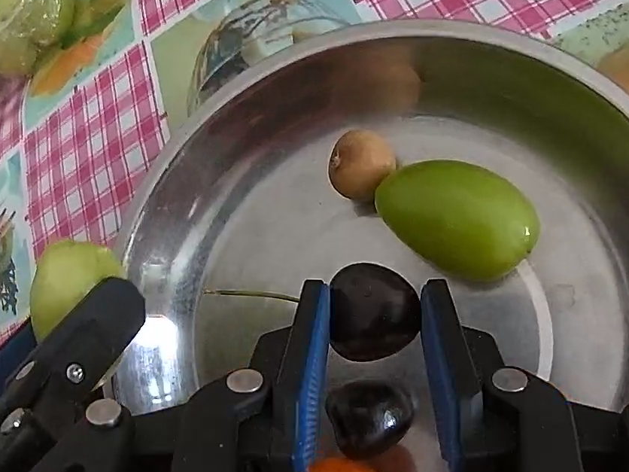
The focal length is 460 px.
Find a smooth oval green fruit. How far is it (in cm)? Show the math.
Location: (457, 214)
Opposite edges: (396, 171), (523, 258)
Size in pixels = sqrt((523 - 396)^2 + (258 - 171)^2) = 154 px
True size ≈ 5.1 cm
Distance from the camera = focal length * true size / size in pixels = 460 * 5.1 / 154 = 15.2 cm
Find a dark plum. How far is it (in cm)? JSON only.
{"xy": [369, 414], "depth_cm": 13.9}
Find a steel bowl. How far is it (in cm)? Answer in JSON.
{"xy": [620, 309], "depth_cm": 14.5}
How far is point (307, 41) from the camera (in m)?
0.18
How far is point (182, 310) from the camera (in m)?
0.18
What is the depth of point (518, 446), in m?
0.06
